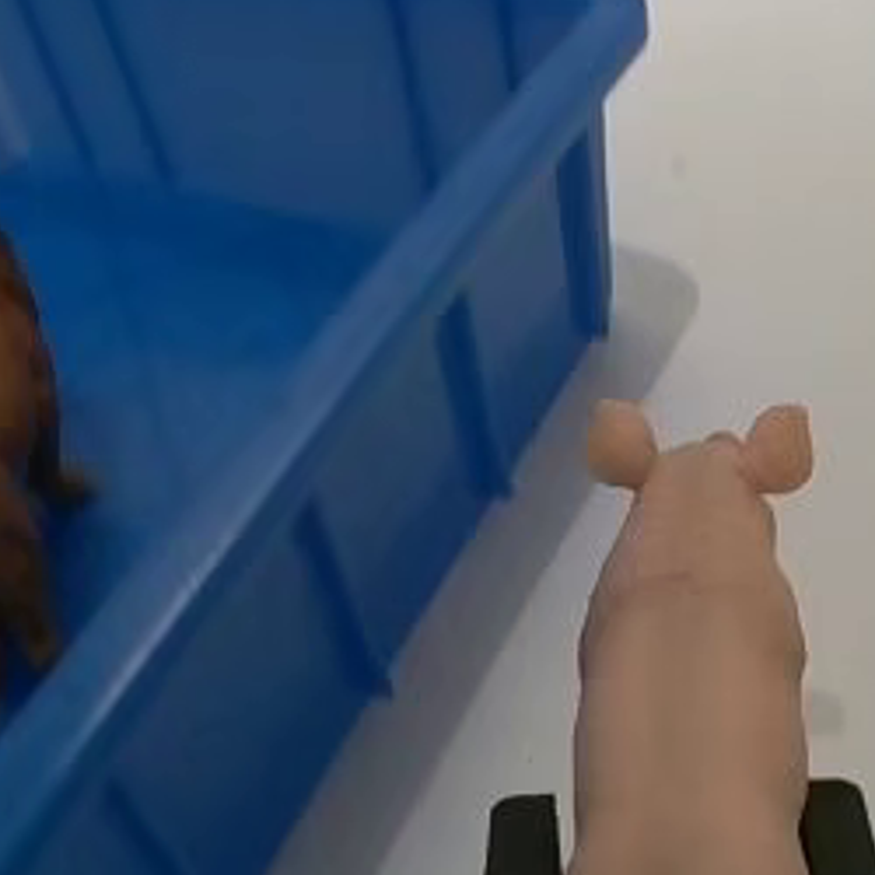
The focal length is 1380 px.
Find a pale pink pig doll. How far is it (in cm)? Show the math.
Position in the image: (687, 691)
Edge pixels: (571, 751), (806, 760)
Size in the image = √((806 - 571)² + (760 - 751)²) = 235 px
Actual size ≈ 2.7 cm
Depth = focal length × actual size / size in the image = 1380 × 2.7 / 235 = 15.9 cm
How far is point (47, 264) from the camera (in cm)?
31.3
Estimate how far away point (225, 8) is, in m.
0.283
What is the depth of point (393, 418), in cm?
21.0
